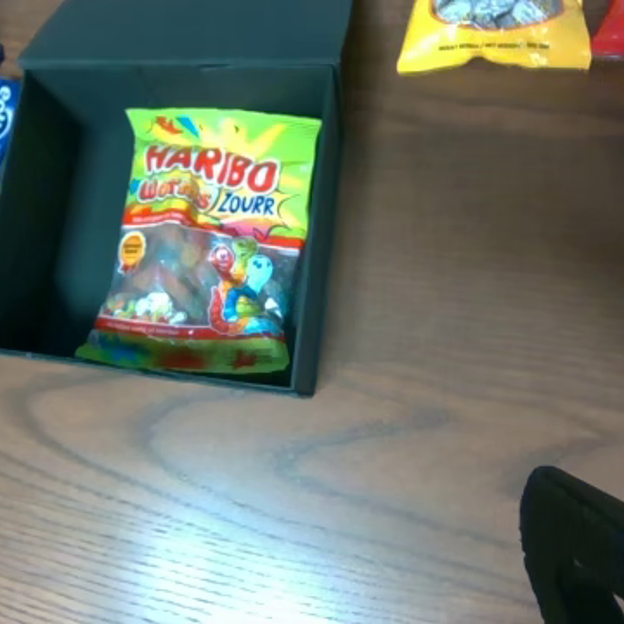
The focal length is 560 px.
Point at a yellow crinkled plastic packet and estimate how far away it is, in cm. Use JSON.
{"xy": [527, 33], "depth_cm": 33.8}
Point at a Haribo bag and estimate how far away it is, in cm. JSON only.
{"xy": [215, 222], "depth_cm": 37.3}
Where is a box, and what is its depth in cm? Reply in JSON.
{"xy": [123, 54], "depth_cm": 33.6}
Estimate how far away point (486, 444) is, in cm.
33.0
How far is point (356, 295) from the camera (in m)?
0.361
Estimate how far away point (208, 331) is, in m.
0.354
